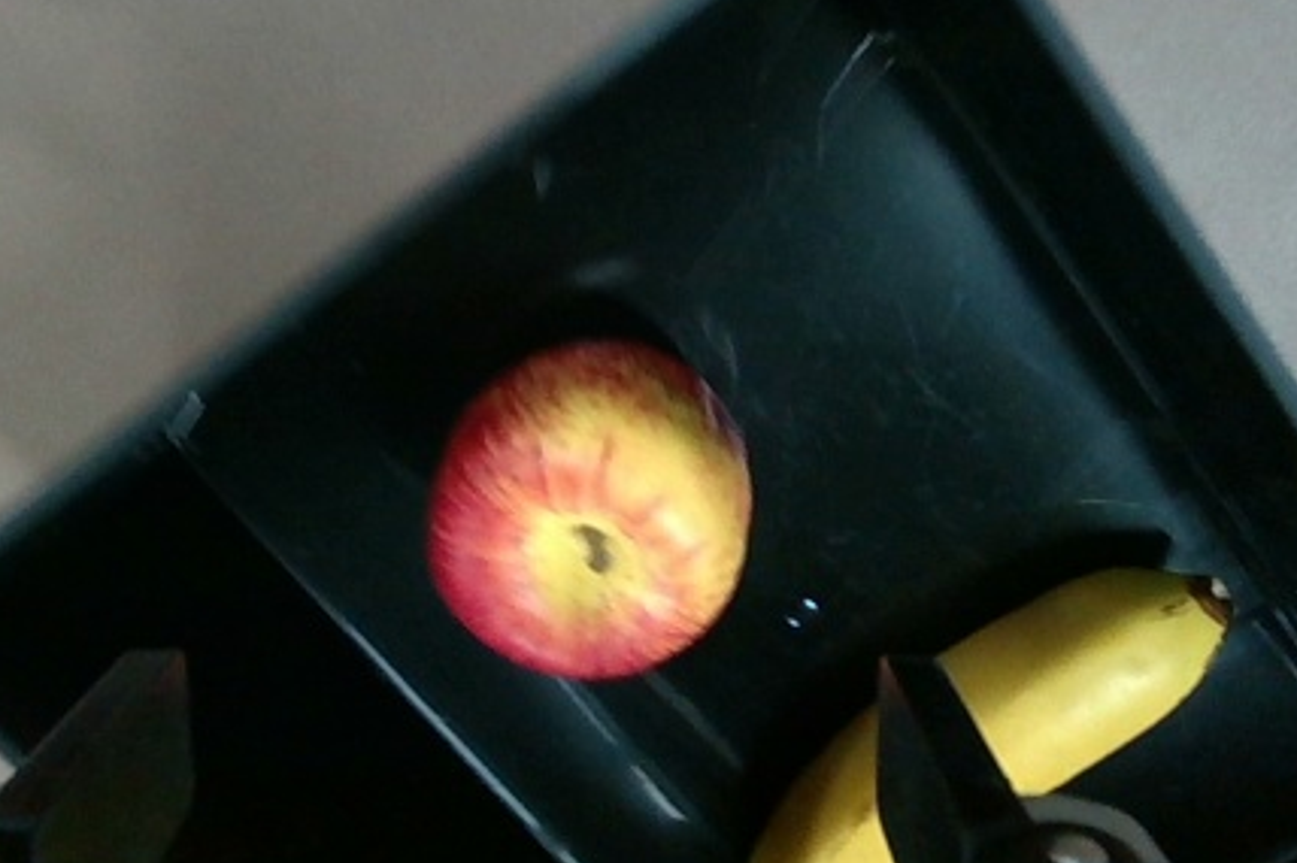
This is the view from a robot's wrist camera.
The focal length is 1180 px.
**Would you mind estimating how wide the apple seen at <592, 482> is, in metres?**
0.071 metres

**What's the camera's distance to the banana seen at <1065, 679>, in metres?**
Approximately 0.290 metres.

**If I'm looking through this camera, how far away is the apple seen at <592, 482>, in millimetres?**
Depth: 250 millimetres.

